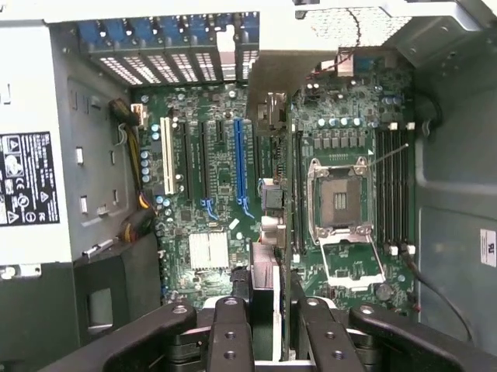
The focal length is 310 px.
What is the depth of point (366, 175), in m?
0.36
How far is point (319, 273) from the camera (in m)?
0.37
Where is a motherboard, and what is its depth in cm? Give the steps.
Pixel: (216, 180)
Edge pixels: (144, 187), (412, 185)
Apparent span = √((412 - 144)² + (187 - 185)²) = 268 px
Real span ≈ 31.7 cm
Depth = focal length · real span / apparent span = 310 · 31.7 / 268 = 36.7 cm
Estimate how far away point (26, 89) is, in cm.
20.6
